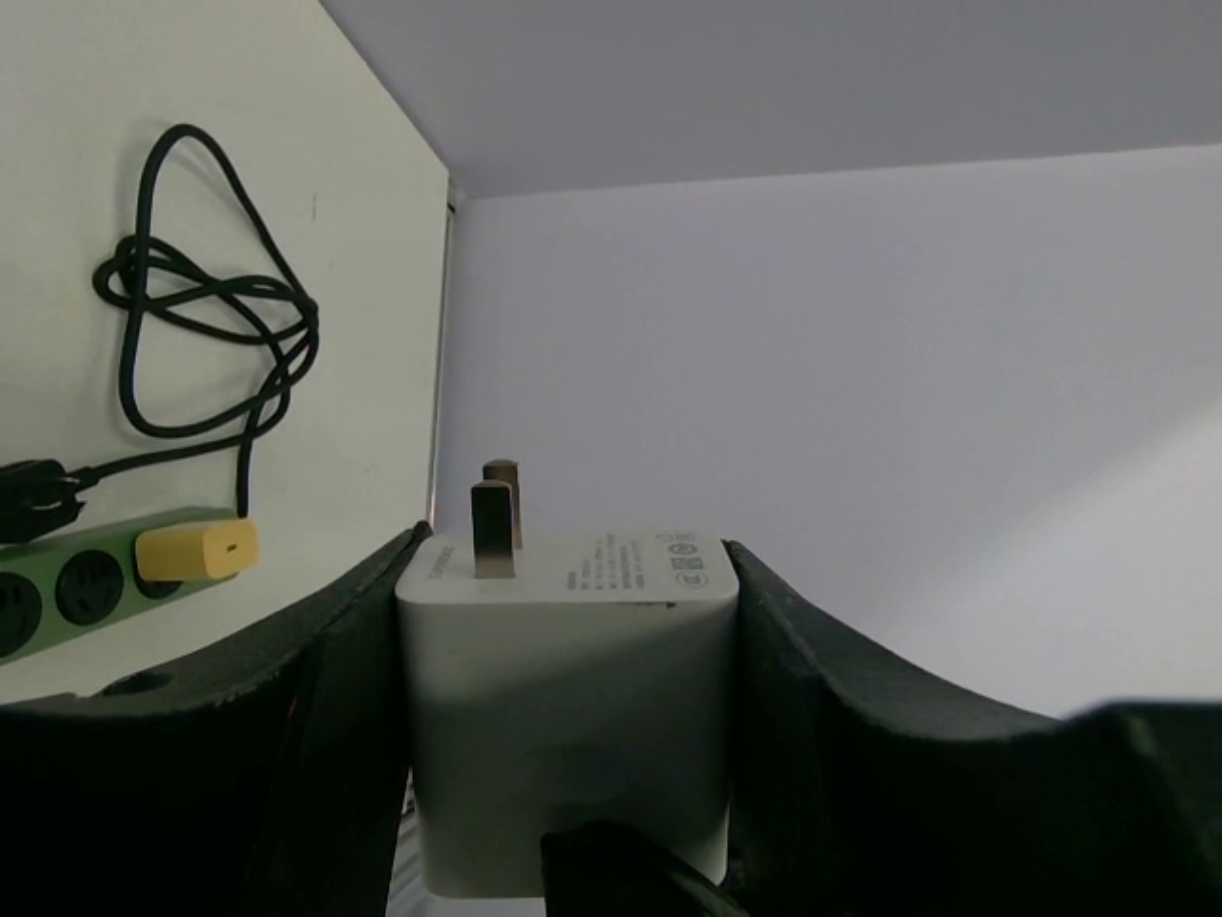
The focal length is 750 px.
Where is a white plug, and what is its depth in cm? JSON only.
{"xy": [569, 663], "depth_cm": 11.1}
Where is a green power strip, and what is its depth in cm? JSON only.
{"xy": [73, 583], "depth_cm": 35.6}
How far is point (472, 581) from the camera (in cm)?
11.5
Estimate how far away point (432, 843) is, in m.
0.120
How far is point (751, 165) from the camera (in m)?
0.835
